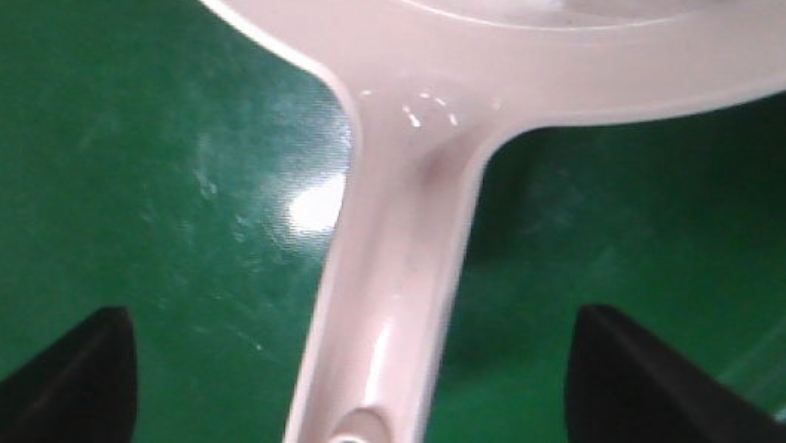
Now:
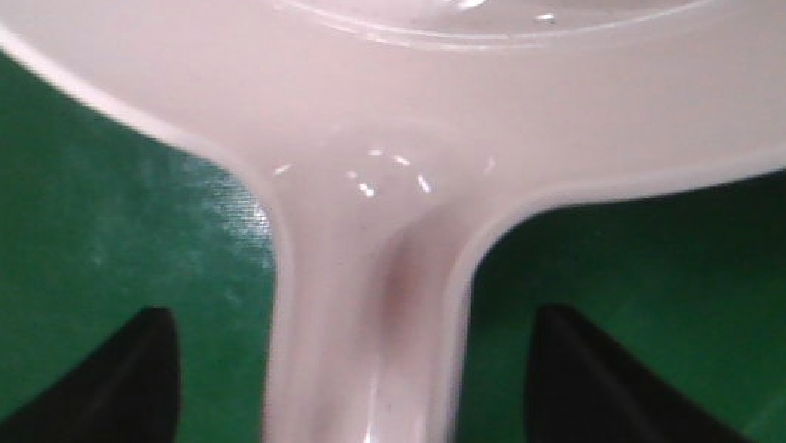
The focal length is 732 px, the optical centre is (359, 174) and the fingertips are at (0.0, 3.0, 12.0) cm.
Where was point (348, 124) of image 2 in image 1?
[408, 66]
